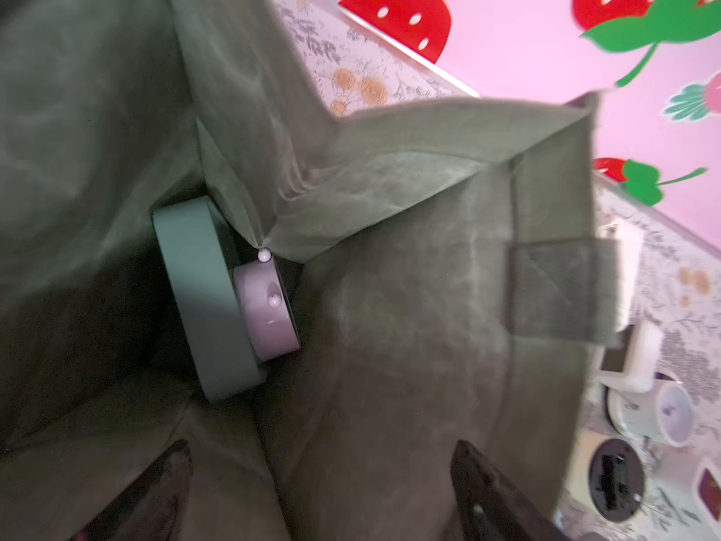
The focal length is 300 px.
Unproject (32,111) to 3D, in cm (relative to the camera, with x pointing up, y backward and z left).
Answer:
(4.6, -8.3, 10.1)

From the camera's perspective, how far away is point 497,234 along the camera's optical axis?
14.3cm

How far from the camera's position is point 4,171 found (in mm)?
82

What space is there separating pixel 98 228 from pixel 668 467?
0.69m

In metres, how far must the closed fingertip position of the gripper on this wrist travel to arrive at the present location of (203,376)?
0.14

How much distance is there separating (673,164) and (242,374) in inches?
24.70

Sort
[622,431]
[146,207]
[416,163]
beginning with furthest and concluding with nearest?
[622,431] → [146,207] → [416,163]

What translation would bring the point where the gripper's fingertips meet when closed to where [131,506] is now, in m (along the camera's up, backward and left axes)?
(0.004, 0.032, 0.040)

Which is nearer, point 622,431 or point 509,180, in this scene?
point 509,180

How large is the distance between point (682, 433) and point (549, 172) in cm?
47.3

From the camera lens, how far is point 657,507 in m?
0.44

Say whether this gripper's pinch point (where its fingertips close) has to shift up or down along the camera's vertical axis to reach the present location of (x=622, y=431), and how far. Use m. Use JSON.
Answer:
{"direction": "down", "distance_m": 0.142}

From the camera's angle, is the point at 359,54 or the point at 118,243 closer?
the point at 118,243

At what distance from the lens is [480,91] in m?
0.43

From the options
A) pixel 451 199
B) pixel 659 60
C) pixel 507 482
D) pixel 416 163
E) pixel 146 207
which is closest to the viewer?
pixel 507 482

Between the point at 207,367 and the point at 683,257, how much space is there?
695mm

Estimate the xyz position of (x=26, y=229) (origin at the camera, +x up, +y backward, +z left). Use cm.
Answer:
(1.4, -9.8, 12.3)

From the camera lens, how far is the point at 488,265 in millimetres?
144

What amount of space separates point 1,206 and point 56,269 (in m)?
0.05

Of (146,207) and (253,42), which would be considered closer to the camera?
(253,42)

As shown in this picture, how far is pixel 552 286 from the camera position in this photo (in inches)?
4.98

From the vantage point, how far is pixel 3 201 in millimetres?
85

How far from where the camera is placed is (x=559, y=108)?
0.11 metres

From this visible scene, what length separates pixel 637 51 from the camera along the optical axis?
0.37m

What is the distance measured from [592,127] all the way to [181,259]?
22.6cm

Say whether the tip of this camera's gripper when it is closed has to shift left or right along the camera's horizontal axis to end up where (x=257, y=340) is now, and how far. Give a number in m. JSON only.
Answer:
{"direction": "left", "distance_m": 0.067}

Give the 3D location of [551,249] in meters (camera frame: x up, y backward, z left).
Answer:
(0.007, -0.128, -0.073)
